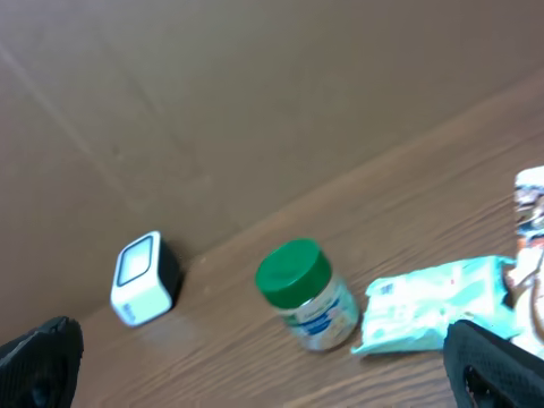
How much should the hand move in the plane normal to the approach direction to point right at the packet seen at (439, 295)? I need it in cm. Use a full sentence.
The in-plane displacement from the gripper axis to the packet seen at (439, 295) amounts to 13.0 centimetres to the right and 11.3 centimetres down.
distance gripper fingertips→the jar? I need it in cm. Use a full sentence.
The jar lies roughly 21.4 centimetres from the fingertips.
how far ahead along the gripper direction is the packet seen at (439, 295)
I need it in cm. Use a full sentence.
Ignoring sideways offset, the packet seen at (439, 295) is ahead of the fingertips along the tool axis by 15.8 centimetres.
